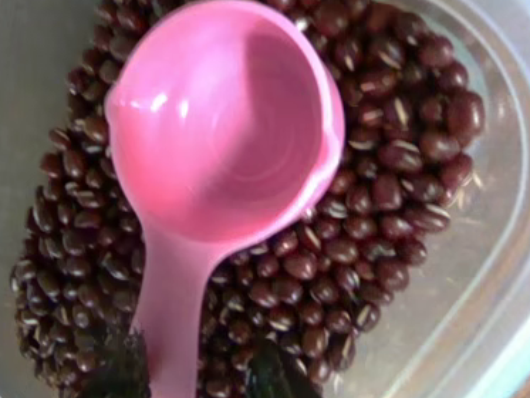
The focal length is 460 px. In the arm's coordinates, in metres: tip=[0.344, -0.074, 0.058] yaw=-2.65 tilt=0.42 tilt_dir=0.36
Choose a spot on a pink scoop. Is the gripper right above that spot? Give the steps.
Pink scoop: pixel (225, 111)
Spot straight below the gripper: (240, 303)
Error right in the picture ≈ -0.007 m
Error up in the picture ≈ 0.046 m
Picture right, in the arm's axes = (cos(yaw), sin(yaw)) = (cos(-2.65), sin(-2.65)) = (-0.882, -0.472)
Picture up, in the arm's axes = (-sin(yaw), cos(yaw)) = (0.472, -0.882)
Move = error right × picture right + error up × picture up = -0.007 × (-0.882, -0.472) + 0.046 × (0.472, -0.882) = (0.028, -0.037) m
New position = tip + move = (0.344, -0.074) + (0.028, -0.037) = (0.372, -0.111) m
Distance to move = √(0.028² + (-0.037)²) = 0.046 m
Lined up (within 0.02 m)? 0.046 ≥ 0.02, so no
